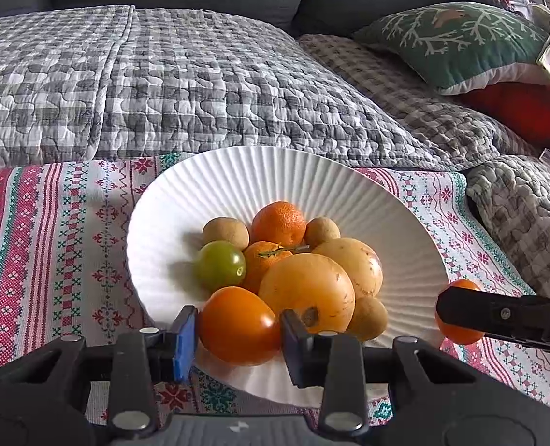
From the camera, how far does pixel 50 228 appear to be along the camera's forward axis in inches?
8.61

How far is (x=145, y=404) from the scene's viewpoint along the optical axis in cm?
6.3

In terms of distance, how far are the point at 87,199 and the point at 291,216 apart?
15.1 cm

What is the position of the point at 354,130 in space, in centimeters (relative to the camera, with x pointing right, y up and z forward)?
(8.6, 9.8, 36.9)

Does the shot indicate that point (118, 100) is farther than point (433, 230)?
No

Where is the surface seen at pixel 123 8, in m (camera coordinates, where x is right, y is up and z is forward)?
(-0.277, 0.416, 0.557)

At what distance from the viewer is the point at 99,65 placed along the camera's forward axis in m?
0.297

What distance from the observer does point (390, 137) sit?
378mm

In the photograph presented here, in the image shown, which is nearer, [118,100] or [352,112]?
[118,100]

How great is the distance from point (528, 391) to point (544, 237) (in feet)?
0.611

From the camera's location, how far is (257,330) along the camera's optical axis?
133 millimetres

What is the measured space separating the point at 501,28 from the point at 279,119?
0.439 meters

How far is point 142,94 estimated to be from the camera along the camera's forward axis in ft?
0.991

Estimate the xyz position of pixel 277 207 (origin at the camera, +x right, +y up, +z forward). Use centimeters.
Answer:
(0.2, 1.0, 24.0)

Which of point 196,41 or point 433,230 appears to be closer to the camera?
point 433,230

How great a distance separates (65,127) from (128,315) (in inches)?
7.12

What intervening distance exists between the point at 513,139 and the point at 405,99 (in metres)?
0.194

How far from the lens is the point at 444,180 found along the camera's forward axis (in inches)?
14.24

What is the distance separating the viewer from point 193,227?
232 millimetres

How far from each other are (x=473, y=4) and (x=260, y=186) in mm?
610

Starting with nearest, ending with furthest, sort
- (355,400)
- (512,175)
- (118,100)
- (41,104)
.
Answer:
(355,400)
(41,104)
(118,100)
(512,175)

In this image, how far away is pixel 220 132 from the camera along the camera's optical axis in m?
0.320

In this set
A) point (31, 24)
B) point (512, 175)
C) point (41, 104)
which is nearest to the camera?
point (41, 104)
